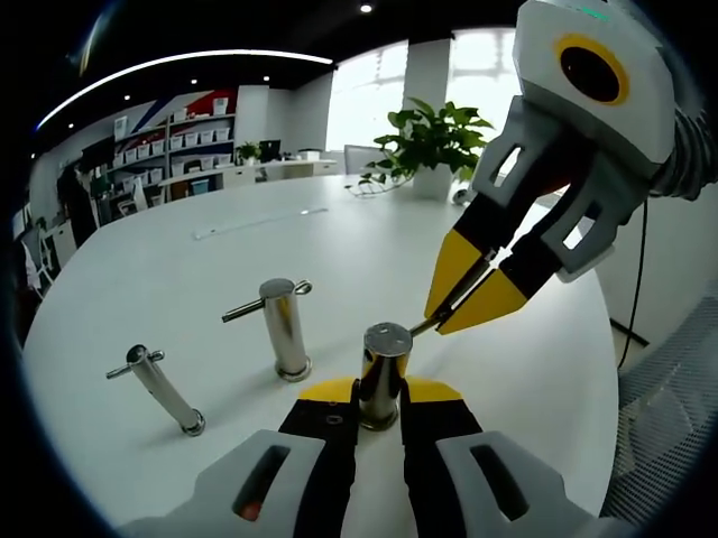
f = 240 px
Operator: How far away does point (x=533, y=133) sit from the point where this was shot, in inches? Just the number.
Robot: 3.0
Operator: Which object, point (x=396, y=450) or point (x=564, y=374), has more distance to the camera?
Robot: point (x=564, y=374)
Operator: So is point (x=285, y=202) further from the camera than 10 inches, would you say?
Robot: Yep
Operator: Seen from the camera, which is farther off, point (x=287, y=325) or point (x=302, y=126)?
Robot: point (x=302, y=126)
